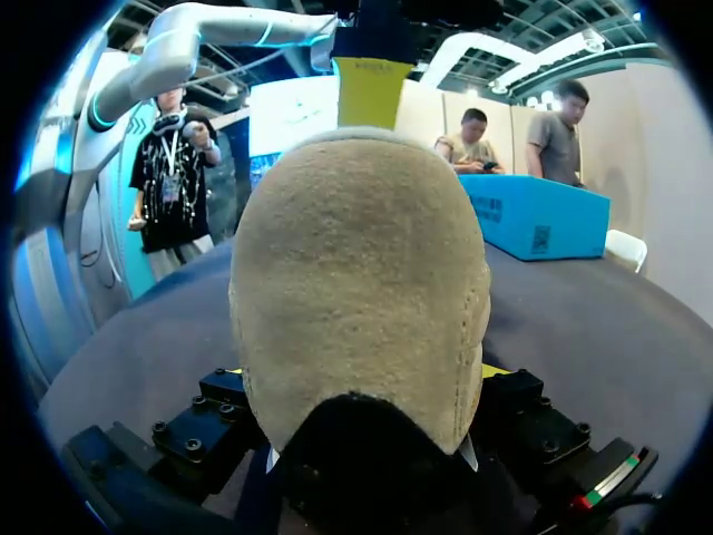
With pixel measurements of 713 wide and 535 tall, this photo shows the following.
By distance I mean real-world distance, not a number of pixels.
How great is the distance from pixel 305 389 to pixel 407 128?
6.810ft

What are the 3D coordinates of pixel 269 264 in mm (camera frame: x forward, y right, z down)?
(54, -26, -2)

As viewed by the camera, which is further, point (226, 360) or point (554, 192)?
point (554, 192)

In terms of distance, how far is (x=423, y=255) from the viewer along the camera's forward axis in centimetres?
5.5

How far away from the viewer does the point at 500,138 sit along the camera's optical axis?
188.4cm

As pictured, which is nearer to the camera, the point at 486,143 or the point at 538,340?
the point at 538,340

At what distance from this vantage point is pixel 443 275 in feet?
0.18

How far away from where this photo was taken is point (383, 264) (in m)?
0.05

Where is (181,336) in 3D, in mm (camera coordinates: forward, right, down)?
(168, -188, 61)

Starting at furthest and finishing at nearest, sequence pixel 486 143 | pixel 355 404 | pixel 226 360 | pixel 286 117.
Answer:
pixel 286 117
pixel 486 143
pixel 226 360
pixel 355 404

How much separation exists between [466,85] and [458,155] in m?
2.38

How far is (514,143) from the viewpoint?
1.92 meters

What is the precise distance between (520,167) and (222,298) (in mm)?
2756

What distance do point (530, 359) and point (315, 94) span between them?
2017mm

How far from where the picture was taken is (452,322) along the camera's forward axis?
56 millimetres

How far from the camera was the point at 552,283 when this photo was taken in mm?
250

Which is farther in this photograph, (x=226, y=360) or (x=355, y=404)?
(x=226, y=360)

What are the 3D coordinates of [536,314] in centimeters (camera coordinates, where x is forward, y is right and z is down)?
(19.0, 16.3, 4.1)

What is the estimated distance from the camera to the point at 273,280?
0.05 meters

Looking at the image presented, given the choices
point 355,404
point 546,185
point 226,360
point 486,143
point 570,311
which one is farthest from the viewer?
point 486,143

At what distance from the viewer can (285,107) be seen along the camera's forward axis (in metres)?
1.41

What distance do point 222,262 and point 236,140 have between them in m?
2.18

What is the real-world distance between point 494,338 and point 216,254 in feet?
1.73
